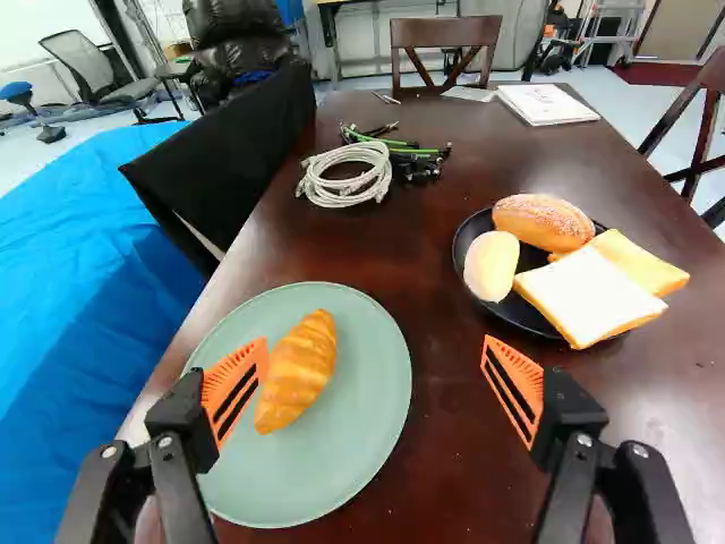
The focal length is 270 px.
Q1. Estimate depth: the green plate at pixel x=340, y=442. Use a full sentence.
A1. The green plate at pixel x=340, y=442 appears at a camera distance of 260 millimeters.

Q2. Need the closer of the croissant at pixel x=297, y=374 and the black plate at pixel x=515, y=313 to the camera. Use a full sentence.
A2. In the comparison between the croissant at pixel x=297, y=374 and the black plate at pixel x=515, y=313, the closer to the camera is the croissant.

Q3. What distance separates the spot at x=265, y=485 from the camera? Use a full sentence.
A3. Looking through the camera, the spot at x=265, y=485 is about 242 millimeters away.

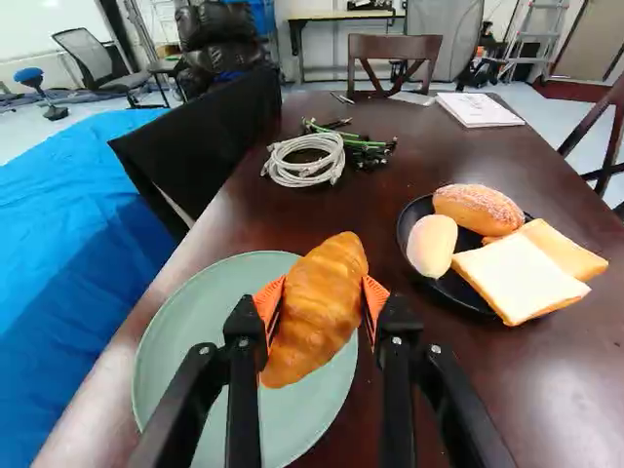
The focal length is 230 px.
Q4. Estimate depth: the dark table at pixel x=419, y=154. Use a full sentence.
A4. The dark table at pixel x=419, y=154 appears at a camera distance of 589 millimeters.

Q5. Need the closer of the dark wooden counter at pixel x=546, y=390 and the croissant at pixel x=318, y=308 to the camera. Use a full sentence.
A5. In the comparison between the dark wooden counter at pixel x=546, y=390 and the croissant at pixel x=318, y=308, the closer to the camera is the croissant.

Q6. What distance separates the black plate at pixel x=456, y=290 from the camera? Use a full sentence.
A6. Looking through the camera, the black plate at pixel x=456, y=290 is about 319 millimeters away.

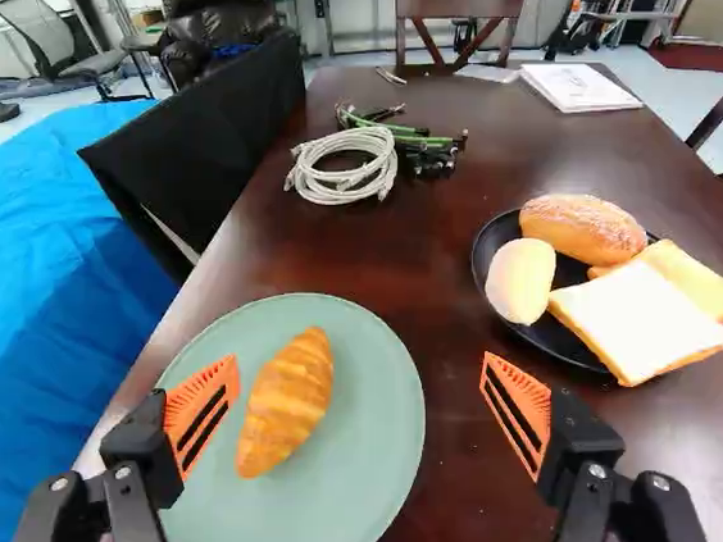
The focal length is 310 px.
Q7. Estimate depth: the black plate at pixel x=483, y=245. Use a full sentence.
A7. The black plate at pixel x=483, y=245 appears at a camera distance of 410 millimeters.

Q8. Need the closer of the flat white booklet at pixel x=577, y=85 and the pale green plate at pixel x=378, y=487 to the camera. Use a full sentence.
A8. In the comparison between the flat white booklet at pixel x=577, y=85 and the pale green plate at pixel x=378, y=487, the closer to the camera is the pale green plate.

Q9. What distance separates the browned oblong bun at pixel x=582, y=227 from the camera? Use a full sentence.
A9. Looking through the camera, the browned oblong bun at pixel x=582, y=227 is about 347 millimeters away.

